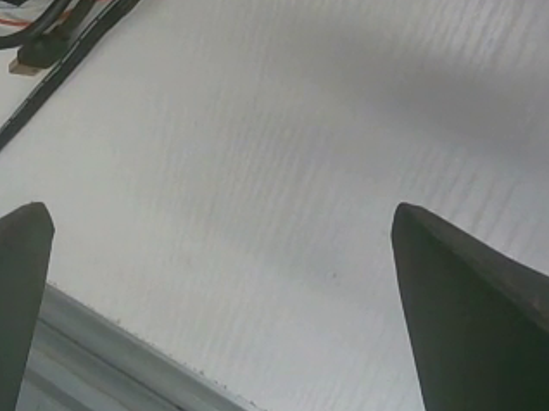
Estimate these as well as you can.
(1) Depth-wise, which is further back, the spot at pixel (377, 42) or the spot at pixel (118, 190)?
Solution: It would be the spot at pixel (118, 190).
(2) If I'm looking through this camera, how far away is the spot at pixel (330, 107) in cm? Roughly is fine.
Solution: Around 24 cm.
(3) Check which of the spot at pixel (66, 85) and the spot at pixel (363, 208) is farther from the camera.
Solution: The farther one is the spot at pixel (66, 85).
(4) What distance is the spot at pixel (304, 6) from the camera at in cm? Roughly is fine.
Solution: Looks like 24 cm.
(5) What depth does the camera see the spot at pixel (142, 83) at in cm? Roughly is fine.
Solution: It's roughly 27 cm from the lens.
